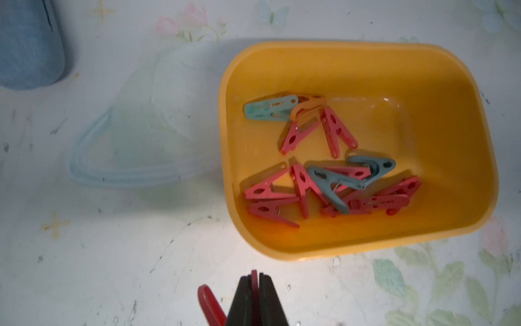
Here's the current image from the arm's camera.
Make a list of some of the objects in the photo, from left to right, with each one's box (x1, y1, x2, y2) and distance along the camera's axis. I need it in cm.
- yellow plastic container: [219, 42, 498, 260]; 21.9 cm
- teal clothespin: [244, 95, 298, 121]; 19.5 cm
- orange clothespin: [290, 94, 327, 121]; 19.8 cm
- teal clothespin: [307, 166, 366, 214]; 19.9 cm
- teal clothespin: [347, 155, 396, 187]; 20.8 cm

